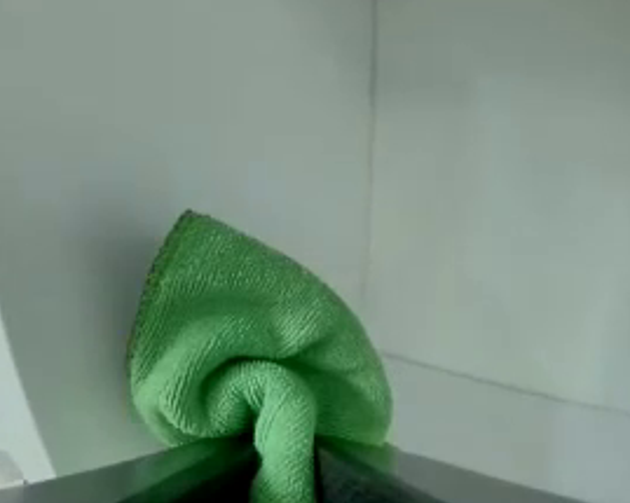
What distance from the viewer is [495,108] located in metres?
0.22

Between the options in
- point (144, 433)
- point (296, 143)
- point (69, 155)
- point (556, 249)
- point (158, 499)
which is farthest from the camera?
point (556, 249)

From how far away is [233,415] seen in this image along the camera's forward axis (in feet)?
0.32

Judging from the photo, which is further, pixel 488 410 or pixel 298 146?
pixel 488 410

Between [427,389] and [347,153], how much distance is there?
0.618 ft

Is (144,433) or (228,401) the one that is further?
(144,433)

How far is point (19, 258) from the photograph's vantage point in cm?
7.9

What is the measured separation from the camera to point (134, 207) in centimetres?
10.7

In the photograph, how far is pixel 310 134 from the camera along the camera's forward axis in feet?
0.61

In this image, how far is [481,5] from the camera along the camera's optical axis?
8.02 inches

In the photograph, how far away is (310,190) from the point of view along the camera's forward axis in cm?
19.3

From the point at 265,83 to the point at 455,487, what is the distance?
16.3 centimetres

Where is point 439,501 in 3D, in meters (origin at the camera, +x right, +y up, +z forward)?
(0.027, -0.052, 0.064)

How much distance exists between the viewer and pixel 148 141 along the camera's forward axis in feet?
0.35

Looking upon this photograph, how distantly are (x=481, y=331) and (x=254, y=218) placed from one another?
0.20m

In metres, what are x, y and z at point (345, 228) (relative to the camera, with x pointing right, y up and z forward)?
(0.020, 0.015, 0.232)

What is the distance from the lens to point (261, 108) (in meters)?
0.15

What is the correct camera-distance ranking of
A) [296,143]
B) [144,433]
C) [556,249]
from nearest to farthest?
[144,433], [296,143], [556,249]

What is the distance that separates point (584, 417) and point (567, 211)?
0.15 metres

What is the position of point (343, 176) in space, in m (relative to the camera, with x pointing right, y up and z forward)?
(0.018, 0.047, 0.219)

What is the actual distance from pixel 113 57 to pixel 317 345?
110 mm

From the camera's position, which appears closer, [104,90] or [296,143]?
[104,90]

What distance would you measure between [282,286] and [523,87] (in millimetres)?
217
